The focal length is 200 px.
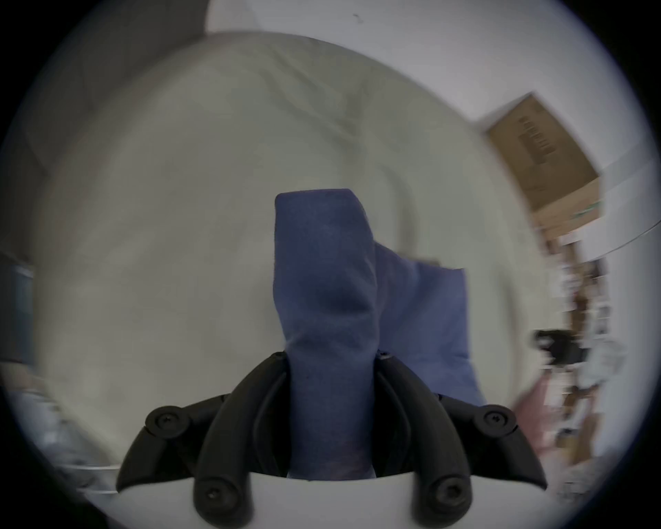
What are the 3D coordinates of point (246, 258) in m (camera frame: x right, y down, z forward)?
(-0.068, -0.006, 0.149)

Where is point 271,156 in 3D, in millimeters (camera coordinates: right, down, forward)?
(-62, -115, 182)

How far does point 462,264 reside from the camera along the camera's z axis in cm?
22.5

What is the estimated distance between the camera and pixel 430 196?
0.244 meters

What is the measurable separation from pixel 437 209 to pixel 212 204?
27.0 centimetres

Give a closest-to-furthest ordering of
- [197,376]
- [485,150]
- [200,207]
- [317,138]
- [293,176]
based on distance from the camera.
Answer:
[197,376], [200,207], [293,176], [317,138], [485,150]

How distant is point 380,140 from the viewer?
0.249m

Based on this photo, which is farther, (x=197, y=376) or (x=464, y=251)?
(x=464, y=251)

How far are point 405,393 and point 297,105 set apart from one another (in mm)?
333

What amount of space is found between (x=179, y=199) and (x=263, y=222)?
8.9cm

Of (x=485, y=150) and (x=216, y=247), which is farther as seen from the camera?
(x=485, y=150)

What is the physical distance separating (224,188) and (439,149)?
393 millimetres

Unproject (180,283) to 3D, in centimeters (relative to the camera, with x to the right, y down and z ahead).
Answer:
(-12.0, 1.4, 12.7)

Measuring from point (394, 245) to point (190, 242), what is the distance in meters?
0.191

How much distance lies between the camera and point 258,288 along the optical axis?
14.5 cm

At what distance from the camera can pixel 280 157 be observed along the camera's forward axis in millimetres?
185

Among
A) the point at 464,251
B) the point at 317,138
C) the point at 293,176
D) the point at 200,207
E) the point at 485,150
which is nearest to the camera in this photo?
the point at 200,207

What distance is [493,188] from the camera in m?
0.372

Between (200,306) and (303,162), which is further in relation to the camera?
(303,162)

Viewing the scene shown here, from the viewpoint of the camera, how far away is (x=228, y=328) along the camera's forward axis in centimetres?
13.0

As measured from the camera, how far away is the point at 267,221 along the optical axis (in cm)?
16.2

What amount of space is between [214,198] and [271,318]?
11.8 centimetres

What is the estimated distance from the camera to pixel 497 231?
11.74 inches
